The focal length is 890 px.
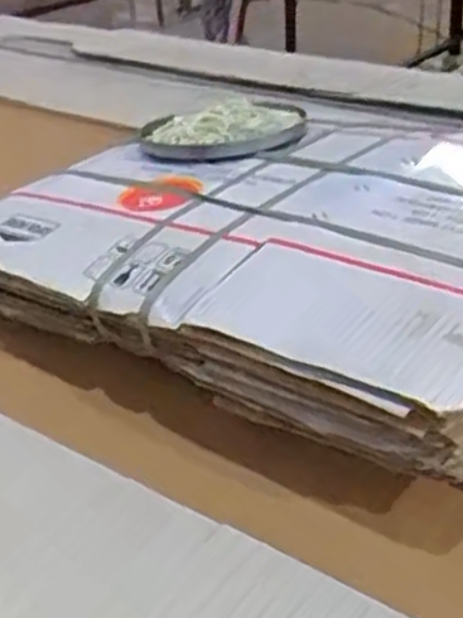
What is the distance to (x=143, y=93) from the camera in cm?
146.6

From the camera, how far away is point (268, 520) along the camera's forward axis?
23.79 inches

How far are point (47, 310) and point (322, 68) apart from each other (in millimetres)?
977

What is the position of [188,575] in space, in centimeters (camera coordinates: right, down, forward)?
(-2.5, 15.8, 52.5)

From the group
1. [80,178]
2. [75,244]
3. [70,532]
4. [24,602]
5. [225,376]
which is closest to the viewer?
[24,602]

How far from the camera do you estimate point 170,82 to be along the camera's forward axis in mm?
1463

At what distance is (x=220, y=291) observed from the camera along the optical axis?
2.086 feet

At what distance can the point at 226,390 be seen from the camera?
2.052 ft

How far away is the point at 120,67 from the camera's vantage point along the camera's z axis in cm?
153.9

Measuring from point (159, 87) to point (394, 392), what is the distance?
3.492 ft

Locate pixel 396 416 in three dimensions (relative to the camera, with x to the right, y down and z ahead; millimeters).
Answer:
(94, 62, 507)

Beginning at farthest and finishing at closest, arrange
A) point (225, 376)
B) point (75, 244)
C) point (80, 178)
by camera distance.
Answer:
point (80, 178)
point (75, 244)
point (225, 376)

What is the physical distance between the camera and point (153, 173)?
84.7 centimetres

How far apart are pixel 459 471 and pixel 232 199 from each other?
32.4cm

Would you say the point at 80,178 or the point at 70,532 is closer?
the point at 70,532

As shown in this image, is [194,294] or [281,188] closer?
[194,294]

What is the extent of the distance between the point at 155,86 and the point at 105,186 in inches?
27.26

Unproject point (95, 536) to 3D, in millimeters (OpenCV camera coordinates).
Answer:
(-86, 143, 556)

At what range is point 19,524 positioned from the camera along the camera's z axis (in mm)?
565

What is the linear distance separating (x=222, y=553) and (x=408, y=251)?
0.800 feet

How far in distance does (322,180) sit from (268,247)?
0.397 ft

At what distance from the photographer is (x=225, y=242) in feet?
2.247

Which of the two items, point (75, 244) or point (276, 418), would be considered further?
point (75, 244)
